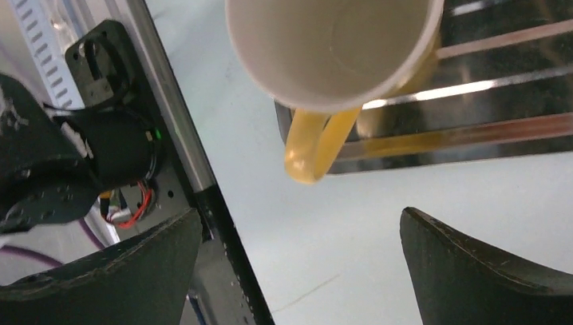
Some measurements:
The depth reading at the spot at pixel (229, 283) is 0.302 m.
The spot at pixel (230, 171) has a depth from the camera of 0.281 m.
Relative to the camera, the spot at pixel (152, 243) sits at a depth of 0.104 m.
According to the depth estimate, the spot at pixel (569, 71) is 0.175 m from the camera.
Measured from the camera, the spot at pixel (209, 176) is 0.292 m away.
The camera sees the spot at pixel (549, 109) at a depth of 0.181 m.
